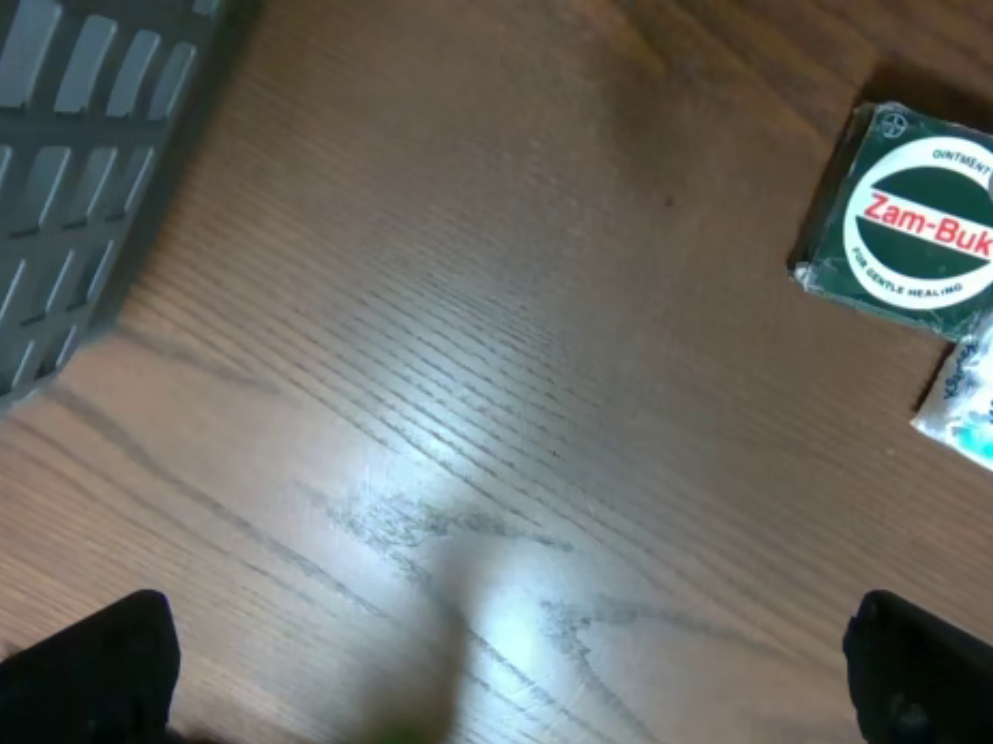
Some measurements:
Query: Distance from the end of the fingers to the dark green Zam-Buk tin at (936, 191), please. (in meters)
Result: Close to 0.216 meters.
